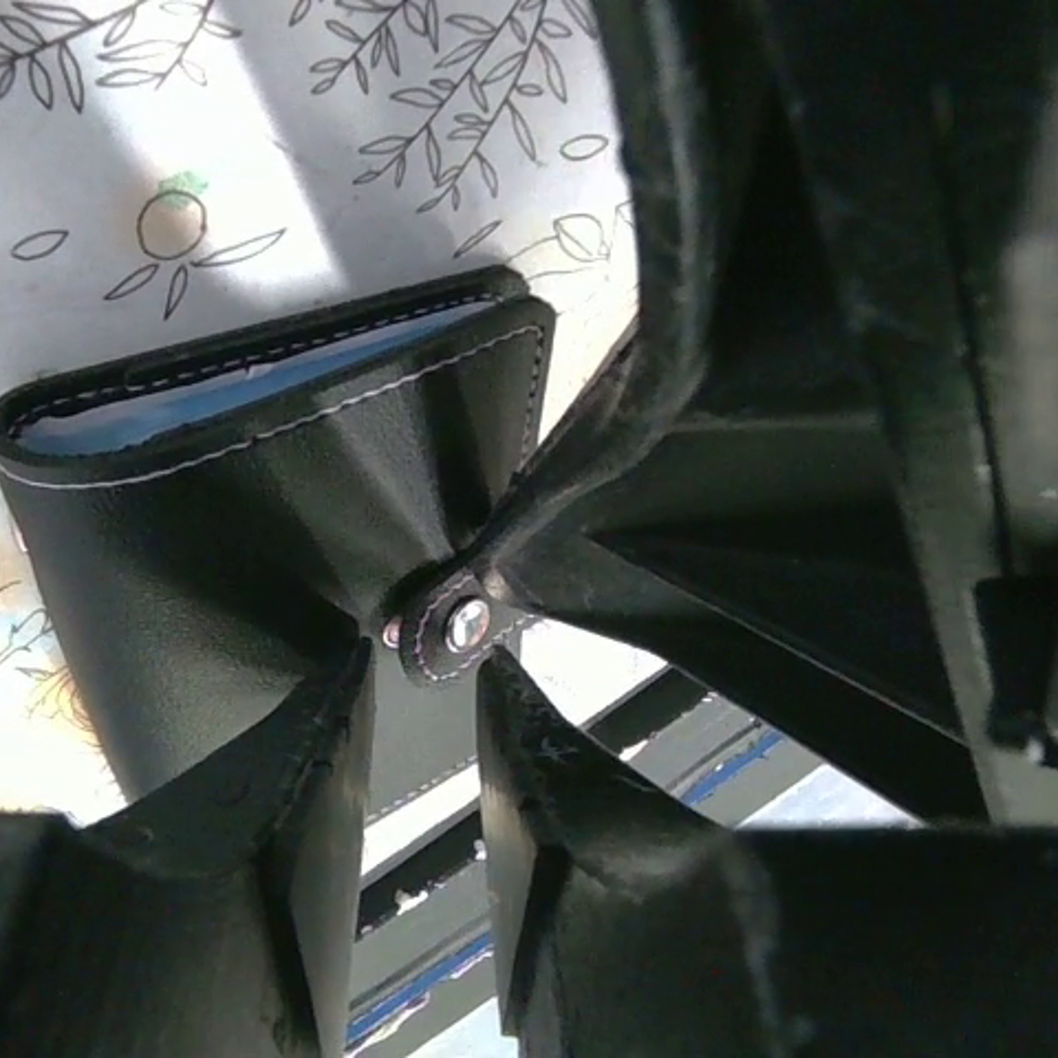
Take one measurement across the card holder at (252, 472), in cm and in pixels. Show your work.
Actual size ~ 7.2 cm
Opposite edges: (47, 603), (537, 423)
Apparent size = sqrt((537 - 47)**2 + (603 - 423)**2) = 522 px
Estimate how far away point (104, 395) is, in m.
0.116
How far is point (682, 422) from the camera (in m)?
0.070
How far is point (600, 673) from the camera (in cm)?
23.6
